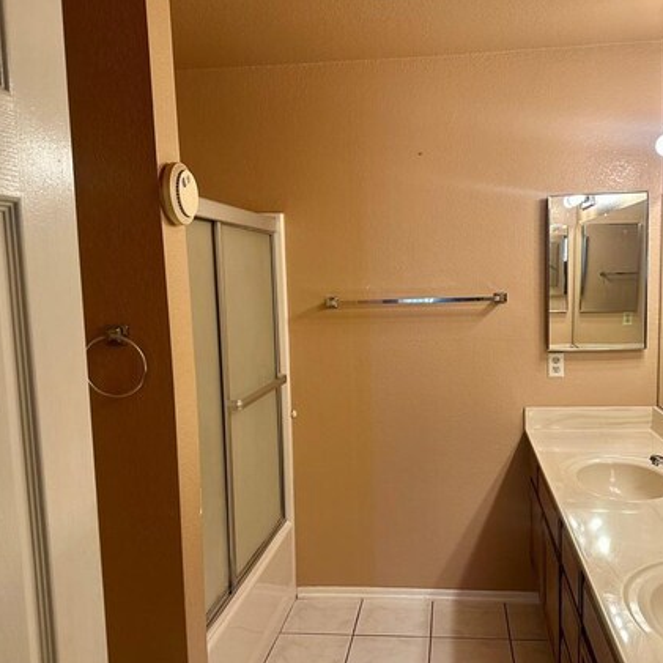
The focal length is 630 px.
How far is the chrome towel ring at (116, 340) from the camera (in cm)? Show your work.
Edge pixels: (118, 325), (117, 399)
Real span: about 19.2 cm
Span in the image = sqrt((118 - 117)^2 + (399 - 325)^2) = 74 px
Distance = focal length * real span / span in the image = 630 * 19.2 / 74 = 163.5 cm
